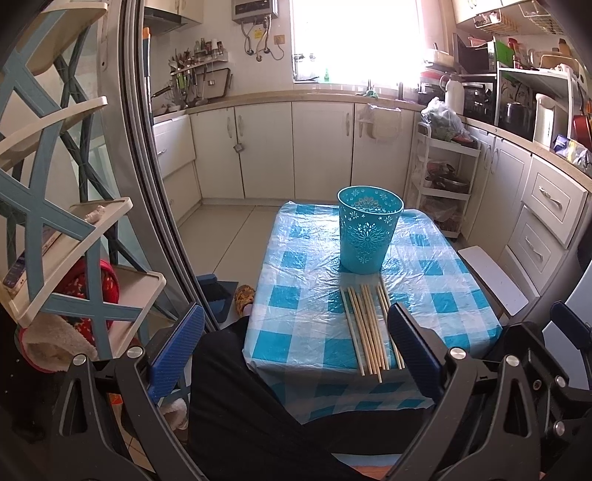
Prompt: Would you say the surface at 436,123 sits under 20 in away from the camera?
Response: Nope.

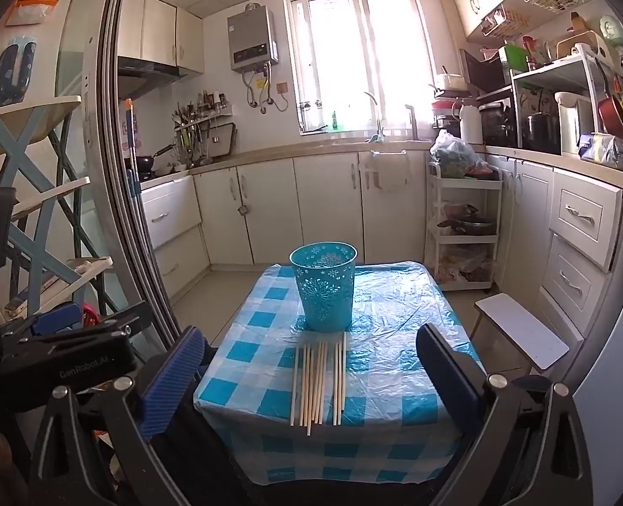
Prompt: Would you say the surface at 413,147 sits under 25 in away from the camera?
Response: Nope.

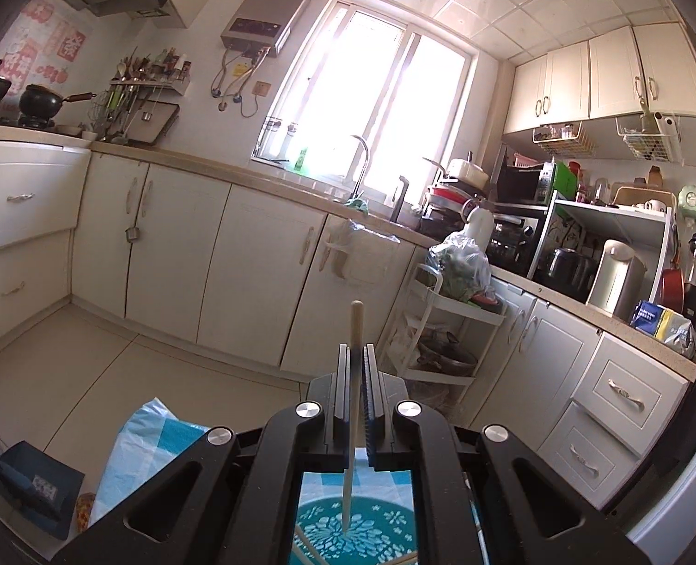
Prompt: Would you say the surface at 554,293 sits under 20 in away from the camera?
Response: Nope.

